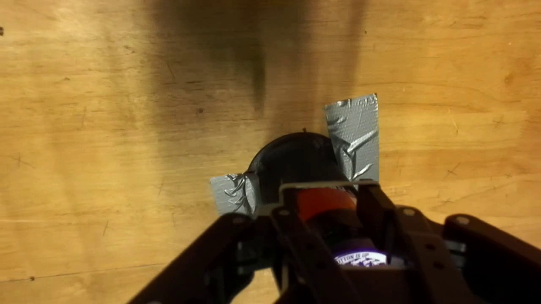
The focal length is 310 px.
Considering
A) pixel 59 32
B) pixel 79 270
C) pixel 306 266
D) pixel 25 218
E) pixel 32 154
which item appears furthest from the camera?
pixel 79 270

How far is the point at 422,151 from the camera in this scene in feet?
1.018

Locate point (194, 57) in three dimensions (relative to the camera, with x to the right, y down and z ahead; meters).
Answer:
(-0.059, -0.074, 0.237)

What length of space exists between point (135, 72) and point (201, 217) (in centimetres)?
14.8

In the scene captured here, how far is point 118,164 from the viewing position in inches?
10.53

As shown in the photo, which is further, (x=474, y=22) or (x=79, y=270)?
(x=79, y=270)

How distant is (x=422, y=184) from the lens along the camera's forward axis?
32.9cm

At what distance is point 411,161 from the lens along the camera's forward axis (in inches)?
12.34

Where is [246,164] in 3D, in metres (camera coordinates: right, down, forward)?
(-0.023, 0.010, 0.286)

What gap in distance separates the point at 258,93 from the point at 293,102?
3.1 centimetres

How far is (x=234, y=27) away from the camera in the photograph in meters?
0.232

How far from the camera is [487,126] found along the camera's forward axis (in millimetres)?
308

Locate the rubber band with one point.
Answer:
(321, 184)

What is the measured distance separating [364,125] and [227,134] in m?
0.126

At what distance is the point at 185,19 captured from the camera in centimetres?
22.4

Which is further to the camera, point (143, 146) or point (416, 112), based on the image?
point (416, 112)

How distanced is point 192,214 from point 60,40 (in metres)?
0.178

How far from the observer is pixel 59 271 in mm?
312
